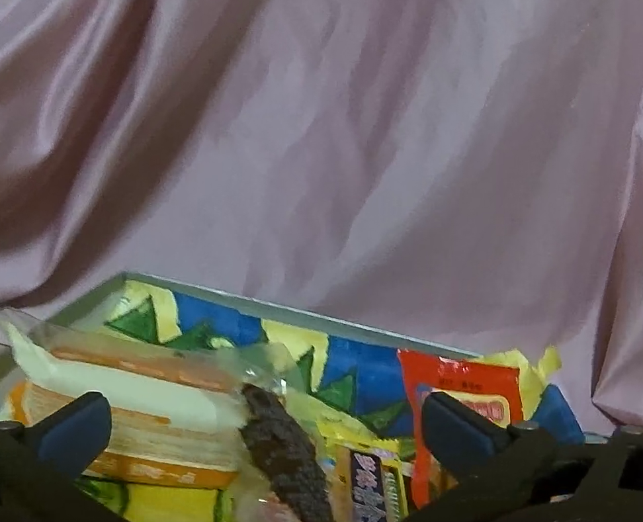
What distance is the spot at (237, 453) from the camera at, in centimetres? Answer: Around 21.2 cm.
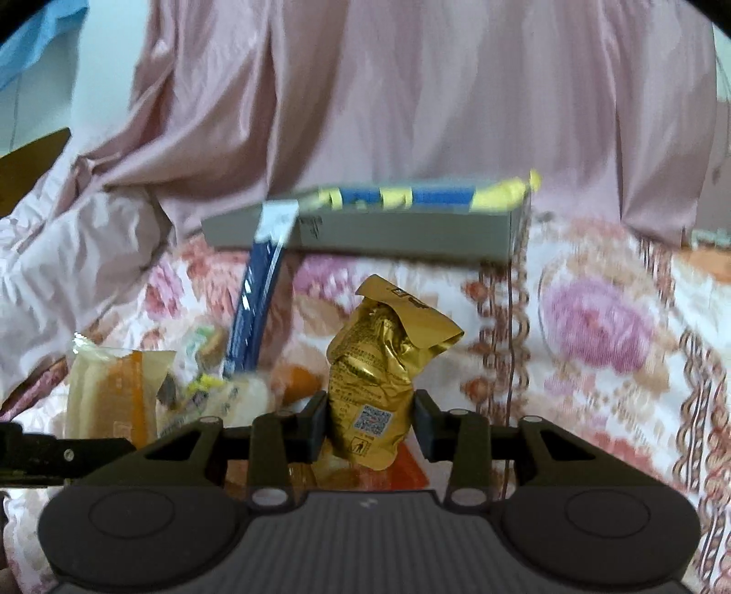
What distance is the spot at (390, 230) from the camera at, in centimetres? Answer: Around 25.5 cm.
